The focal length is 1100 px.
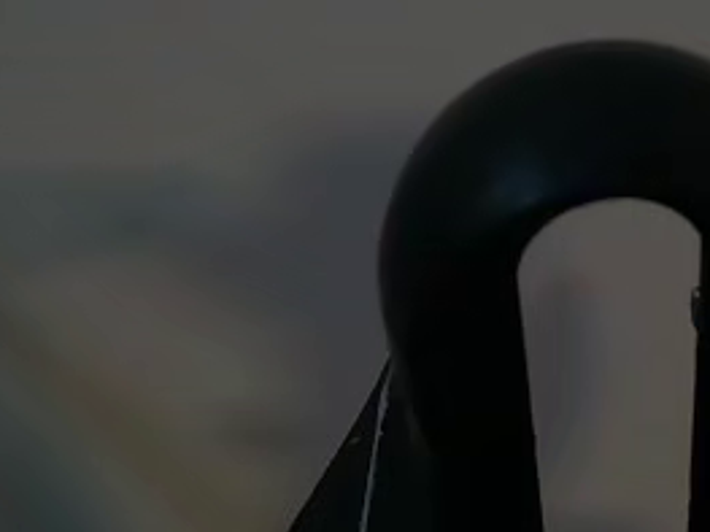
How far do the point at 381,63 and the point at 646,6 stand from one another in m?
0.062

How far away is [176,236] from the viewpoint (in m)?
0.310

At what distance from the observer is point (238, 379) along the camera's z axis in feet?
1.126

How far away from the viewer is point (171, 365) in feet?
1.162

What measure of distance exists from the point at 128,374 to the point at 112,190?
7.9 cm

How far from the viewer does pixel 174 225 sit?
308 mm

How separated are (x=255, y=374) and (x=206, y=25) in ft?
0.392

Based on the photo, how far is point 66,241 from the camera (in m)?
0.333

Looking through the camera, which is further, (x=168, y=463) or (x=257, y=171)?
(x=168, y=463)

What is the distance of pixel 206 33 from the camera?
258mm

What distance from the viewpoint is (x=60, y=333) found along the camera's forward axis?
0.368 meters

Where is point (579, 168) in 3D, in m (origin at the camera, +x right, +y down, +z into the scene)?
(0.013, -0.006, 0.064)

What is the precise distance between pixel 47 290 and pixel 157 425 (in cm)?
6.0

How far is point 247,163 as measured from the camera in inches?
11.02

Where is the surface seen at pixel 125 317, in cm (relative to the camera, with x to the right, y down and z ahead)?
(-6.8, 1.4, 34.6)

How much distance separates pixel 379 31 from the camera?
0.777ft

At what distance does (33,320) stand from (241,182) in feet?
0.380

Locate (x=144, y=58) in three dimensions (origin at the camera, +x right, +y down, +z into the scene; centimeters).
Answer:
(-5.0, -5.1, 27.1)
